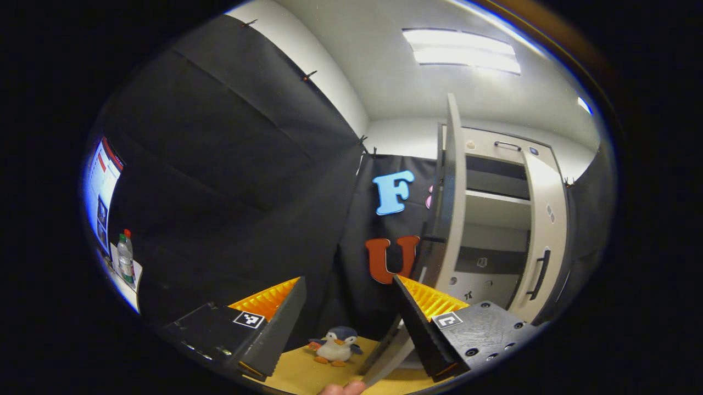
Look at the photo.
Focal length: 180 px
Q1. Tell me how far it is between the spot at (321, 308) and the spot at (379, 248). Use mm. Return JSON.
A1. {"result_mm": 592}

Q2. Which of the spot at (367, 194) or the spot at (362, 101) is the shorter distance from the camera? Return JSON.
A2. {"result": "spot at (367, 194)"}

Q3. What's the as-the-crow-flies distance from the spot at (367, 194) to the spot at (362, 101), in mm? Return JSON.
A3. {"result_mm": 1744}

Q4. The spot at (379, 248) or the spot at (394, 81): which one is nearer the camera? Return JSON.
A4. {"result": "spot at (379, 248)"}

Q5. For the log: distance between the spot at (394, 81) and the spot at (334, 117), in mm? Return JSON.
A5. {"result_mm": 1297}

